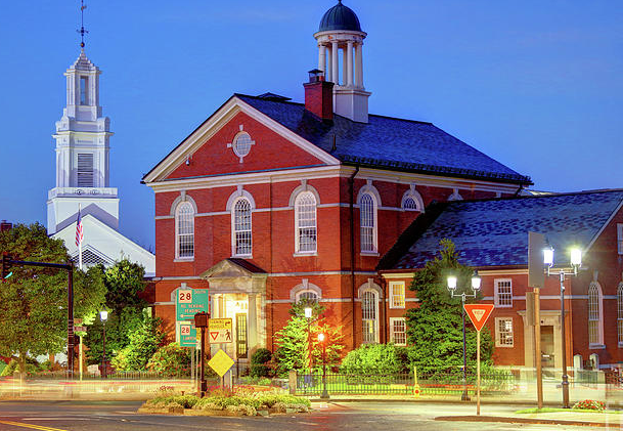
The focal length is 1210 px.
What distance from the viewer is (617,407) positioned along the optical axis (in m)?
34.8

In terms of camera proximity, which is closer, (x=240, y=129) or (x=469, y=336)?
(x=469, y=336)

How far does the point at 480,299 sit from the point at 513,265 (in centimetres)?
217

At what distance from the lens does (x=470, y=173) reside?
64.8 meters

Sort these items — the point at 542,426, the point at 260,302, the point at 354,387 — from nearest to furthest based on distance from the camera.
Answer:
1. the point at 542,426
2. the point at 354,387
3. the point at 260,302

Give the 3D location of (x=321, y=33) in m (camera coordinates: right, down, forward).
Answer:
(0.55, -9.80, 64.90)

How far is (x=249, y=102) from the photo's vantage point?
60499 millimetres

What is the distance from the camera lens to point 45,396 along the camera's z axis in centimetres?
5604

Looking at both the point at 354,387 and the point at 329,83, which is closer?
the point at 354,387

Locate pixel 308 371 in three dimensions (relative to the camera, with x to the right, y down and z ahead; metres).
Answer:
(-0.13, 6.93, 54.13)

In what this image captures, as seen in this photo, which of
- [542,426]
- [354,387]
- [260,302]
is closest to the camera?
[542,426]

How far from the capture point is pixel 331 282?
57837mm

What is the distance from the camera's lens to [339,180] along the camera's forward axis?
188 ft

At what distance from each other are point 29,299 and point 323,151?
1775 cm

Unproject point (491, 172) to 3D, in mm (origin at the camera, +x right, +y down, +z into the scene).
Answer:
(9915, -2365, 66440)

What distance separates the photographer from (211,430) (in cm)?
2812

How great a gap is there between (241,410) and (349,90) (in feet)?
110

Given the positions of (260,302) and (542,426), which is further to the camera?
(260,302)

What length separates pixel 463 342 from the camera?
1751 inches

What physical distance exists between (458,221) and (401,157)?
4.68m

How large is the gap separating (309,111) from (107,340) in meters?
17.5

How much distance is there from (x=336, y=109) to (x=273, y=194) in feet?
25.9

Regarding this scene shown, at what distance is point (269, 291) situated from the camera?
5993 centimetres
